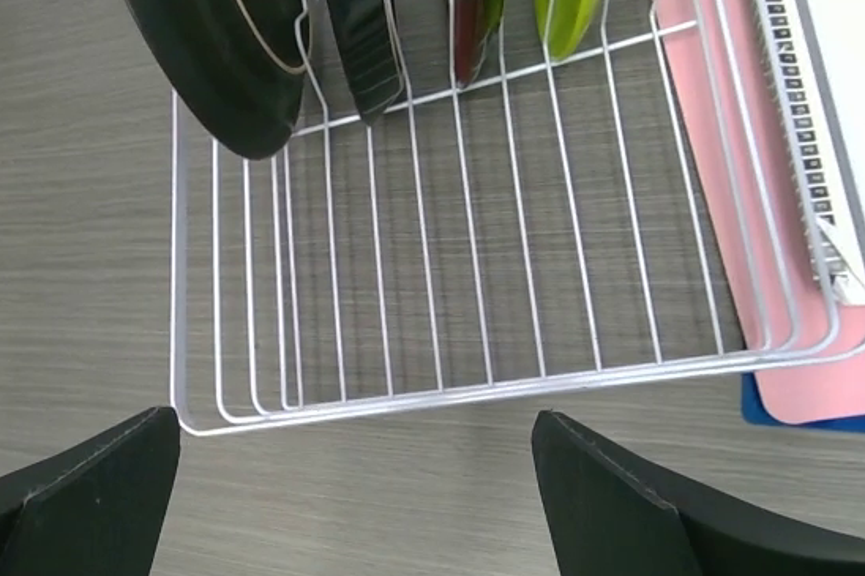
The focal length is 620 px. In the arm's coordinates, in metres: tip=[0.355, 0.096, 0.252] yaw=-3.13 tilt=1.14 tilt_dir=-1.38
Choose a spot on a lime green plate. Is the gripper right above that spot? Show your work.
Lime green plate: pixel (573, 13)
Spot straight below the gripper: (506, 461)
Error right in the image ≈ 0.059 m
Error up in the image ≈ 0.219 m
Image right, in the arm's axes = (cos(yaw), sin(yaw)) = (cos(-3.13), sin(-3.13)) = (-1.000, -0.012)
Image up, in the arm's axes = (-sin(yaw), cos(yaw)) = (0.012, -1.000)
Move = error right × image right + error up × image up = 0.059 × (-1.000, -0.012) + 0.219 × (0.012, -1.000) = (-0.056, -0.220) m
Goal = tip + move = (0.355, 0.096) + (-0.056, -0.220) = (0.299, -0.124) m
Length of the move = √((-0.056)² + (-0.220)²) = 0.227 m
Lined up (within 0.02 m)? 0.227 ≥ 0.02, so no
